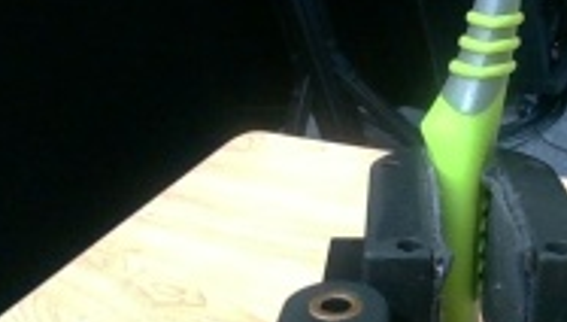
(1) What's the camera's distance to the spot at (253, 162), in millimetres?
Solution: approx. 605 millimetres
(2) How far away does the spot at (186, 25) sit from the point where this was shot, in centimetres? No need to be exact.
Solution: approx. 135 centimetres
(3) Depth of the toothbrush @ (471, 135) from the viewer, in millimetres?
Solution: approx. 93 millimetres
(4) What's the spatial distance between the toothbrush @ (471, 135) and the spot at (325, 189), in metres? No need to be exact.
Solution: approx. 0.43 metres
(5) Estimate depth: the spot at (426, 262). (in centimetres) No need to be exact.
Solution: approx. 7 centimetres
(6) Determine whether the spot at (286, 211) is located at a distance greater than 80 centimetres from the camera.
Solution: no
